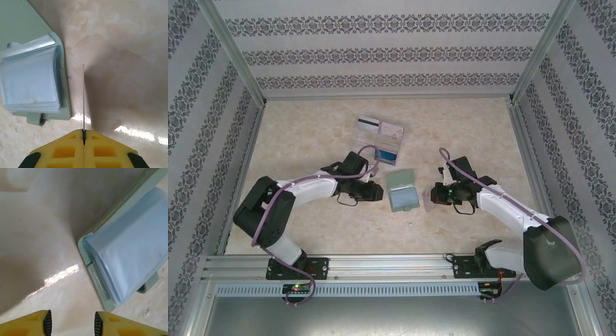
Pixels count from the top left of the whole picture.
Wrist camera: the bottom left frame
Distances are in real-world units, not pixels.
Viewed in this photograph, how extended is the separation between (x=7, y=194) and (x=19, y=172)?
0.015 m

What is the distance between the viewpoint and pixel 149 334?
0.065 meters

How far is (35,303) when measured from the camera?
10.9 centimetres

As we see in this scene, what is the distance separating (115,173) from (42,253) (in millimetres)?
88

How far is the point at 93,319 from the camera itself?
0.147m

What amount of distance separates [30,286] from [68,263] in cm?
3.1

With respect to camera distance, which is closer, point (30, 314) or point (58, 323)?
point (30, 314)

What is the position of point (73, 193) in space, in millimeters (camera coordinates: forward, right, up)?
(114, -7, 40)

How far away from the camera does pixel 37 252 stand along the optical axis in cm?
10.4

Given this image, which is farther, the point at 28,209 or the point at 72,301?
the point at 72,301

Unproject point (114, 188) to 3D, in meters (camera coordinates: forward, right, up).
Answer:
(0.137, 0.025, 0.051)

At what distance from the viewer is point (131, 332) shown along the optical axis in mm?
71

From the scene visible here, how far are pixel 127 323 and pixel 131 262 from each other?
0.072m

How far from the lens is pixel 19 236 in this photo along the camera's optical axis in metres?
0.096

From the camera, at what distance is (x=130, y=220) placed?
0.137 m

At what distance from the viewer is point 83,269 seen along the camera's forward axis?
5.11 inches
